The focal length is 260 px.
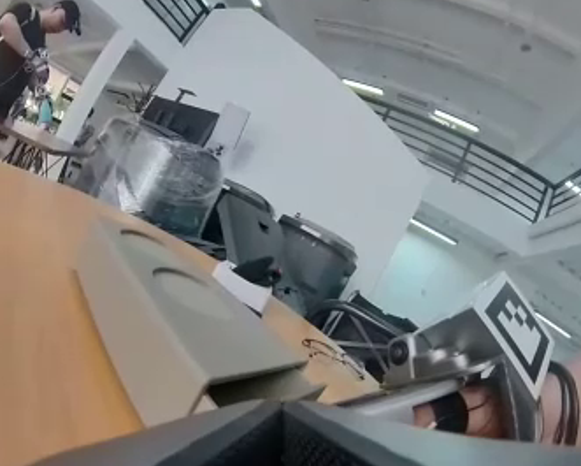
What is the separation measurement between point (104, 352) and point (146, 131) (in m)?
1.286

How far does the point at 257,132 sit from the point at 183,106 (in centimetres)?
97.3

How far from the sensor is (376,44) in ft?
18.295

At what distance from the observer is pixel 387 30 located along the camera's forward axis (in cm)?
507.0

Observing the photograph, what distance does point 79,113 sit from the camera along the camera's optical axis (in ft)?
9.187

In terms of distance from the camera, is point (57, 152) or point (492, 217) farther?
point (492, 217)

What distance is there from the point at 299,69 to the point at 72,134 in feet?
9.935

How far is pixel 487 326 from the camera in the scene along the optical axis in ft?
0.391

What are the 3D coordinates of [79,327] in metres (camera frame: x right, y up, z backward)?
(-0.185, -0.080, -0.184)

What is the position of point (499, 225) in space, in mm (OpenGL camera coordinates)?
(3028, 164, -3314)

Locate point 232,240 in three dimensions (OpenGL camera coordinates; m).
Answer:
(-0.199, -0.022, -0.896)

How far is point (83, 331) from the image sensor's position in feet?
0.600

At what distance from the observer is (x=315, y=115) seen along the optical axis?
2.828 metres

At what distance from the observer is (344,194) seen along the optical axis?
2.575 m

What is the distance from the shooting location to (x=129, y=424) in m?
0.129

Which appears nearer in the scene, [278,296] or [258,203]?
[278,296]

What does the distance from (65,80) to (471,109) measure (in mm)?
10711

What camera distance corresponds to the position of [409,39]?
4930mm

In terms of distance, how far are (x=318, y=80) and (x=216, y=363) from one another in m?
3.365

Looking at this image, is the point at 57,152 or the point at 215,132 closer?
the point at 57,152

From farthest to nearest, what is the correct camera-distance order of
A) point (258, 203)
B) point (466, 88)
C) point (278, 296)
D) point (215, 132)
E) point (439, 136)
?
point (466, 88) → point (439, 136) → point (215, 132) → point (258, 203) → point (278, 296)

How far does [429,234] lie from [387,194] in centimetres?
287.3

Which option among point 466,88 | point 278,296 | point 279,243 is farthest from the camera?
point 466,88
